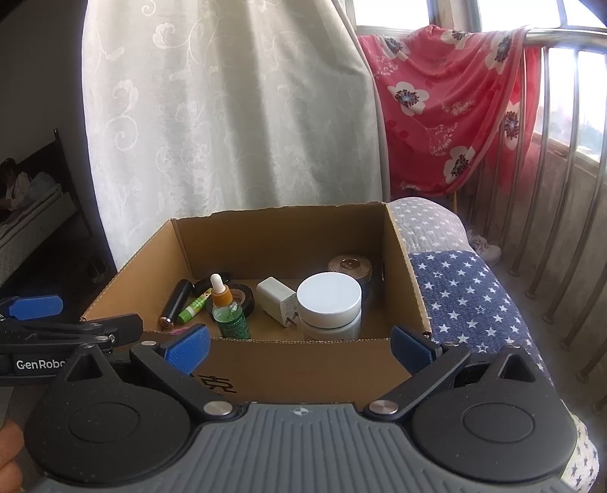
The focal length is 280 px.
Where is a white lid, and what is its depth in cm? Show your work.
Pixel: (329, 298)
Edge pixels: (297, 300), (361, 300)
Span in pixels = 361 - 297 = 64 px
Physical span: about 4.7 cm
Depth = focal length * physical span / span in pixels = 280 * 4.7 / 64 = 20.6 cm
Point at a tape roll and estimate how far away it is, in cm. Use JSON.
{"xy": [243, 295], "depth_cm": 36.7}
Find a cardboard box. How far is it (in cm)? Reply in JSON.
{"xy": [287, 244], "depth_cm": 37.5}
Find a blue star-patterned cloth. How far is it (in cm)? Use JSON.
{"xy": [469, 307], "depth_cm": 30.6}
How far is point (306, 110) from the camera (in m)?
0.972
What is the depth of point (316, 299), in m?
0.211
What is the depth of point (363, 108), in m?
0.986
